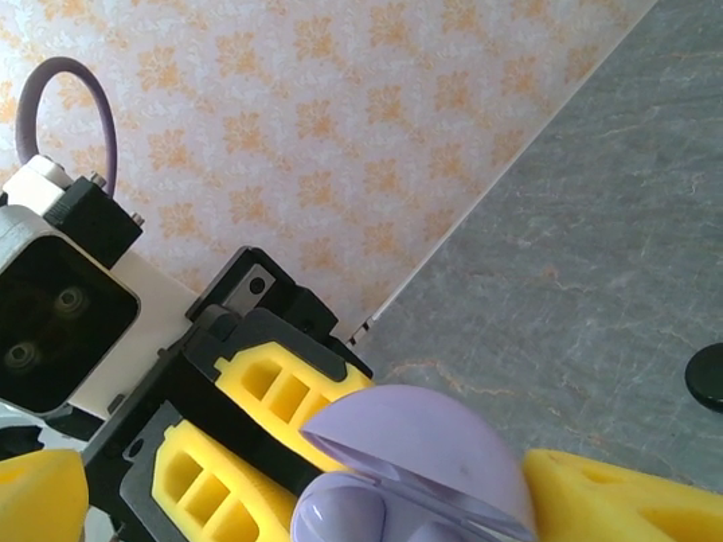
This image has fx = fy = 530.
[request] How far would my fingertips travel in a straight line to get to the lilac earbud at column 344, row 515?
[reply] 0.013m in a straight line.
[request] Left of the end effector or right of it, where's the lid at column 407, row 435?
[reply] The lid at column 407, row 435? right.
